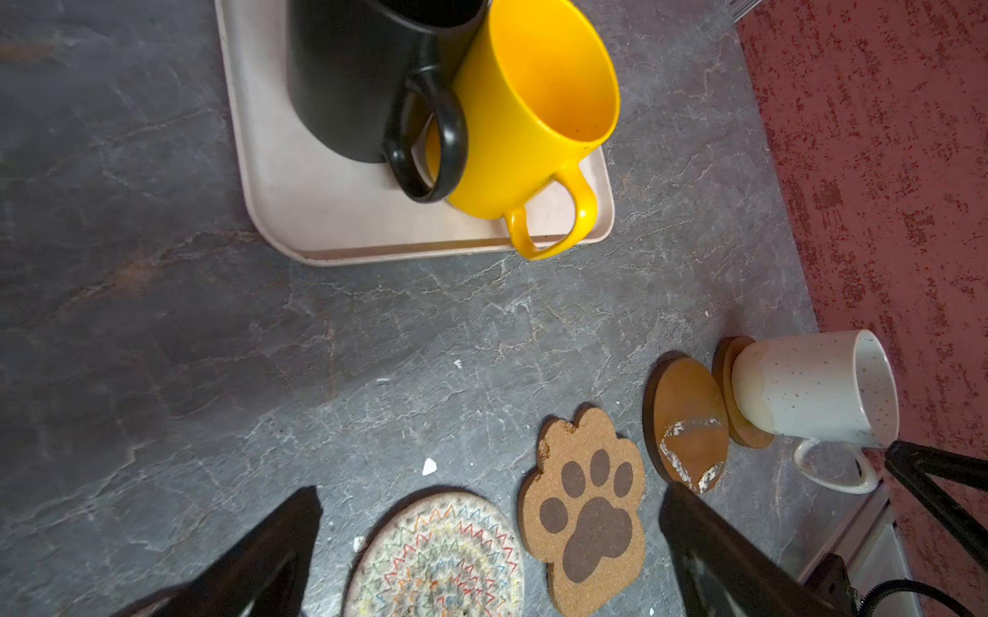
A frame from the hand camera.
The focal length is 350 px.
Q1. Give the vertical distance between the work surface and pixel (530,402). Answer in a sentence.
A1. Pixel (530,402) is 0 millimetres above the work surface.

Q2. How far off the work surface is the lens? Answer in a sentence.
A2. The camera is 211 millimetres above the work surface.

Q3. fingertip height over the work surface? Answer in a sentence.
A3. The tool tip's height over the work surface is 120 millimetres.

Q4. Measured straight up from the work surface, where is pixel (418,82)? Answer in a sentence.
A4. Measured up from the work surface, pixel (418,82) is at 79 millimetres.

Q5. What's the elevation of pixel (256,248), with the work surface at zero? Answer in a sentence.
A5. Pixel (256,248) is 0 millimetres above the work surface.

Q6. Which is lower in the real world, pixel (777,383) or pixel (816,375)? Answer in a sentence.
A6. The one that's lower is pixel (777,383).

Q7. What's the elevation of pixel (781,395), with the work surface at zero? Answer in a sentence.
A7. Measured up from the work surface, pixel (781,395) is at 56 millimetres.

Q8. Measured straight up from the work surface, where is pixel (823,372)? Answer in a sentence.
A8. Pixel (823,372) is 88 millimetres above the work surface.

